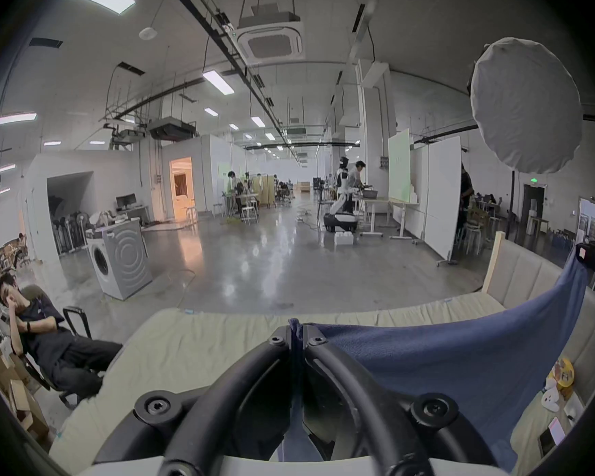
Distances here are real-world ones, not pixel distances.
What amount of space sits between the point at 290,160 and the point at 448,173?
18.146 ft

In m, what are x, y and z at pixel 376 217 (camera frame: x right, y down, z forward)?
(2.153, -0.574, 4.991)

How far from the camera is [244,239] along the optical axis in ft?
12.625

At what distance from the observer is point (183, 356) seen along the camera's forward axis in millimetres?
595

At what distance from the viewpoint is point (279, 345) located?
8.3cm

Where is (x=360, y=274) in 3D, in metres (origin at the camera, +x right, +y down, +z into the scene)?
(0.773, 0.439, 2.265)

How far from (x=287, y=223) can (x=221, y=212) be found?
2.760 metres

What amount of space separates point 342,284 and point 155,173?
23.726 ft

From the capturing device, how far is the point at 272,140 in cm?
673.2

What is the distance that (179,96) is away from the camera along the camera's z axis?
455.4 cm

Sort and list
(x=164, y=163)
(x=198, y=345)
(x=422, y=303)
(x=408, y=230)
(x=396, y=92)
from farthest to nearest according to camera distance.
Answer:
(x=164, y=163) > (x=396, y=92) > (x=408, y=230) > (x=422, y=303) > (x=198, y=345)

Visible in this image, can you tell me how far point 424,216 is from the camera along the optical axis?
301.6 cm

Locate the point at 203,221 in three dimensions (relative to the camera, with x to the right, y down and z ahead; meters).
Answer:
(-2.936, -0.515, 5.622)

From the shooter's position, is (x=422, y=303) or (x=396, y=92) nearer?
(x=422, y=303)

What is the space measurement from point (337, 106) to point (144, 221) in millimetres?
7926

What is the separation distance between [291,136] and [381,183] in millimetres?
3845

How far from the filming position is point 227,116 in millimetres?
6148

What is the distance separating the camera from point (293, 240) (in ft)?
11.933

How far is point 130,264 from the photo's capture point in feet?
5.552

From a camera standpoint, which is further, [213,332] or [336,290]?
[336,290]

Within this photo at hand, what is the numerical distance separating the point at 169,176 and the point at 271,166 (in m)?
3.871

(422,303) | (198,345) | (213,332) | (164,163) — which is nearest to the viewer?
(198,345)
